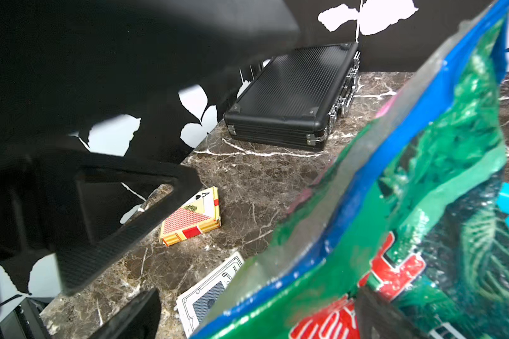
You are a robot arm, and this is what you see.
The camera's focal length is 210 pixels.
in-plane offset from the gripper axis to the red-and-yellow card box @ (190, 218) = 10.4 cm to the left and 11.6 cm down
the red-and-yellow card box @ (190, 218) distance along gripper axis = 20.9 cm
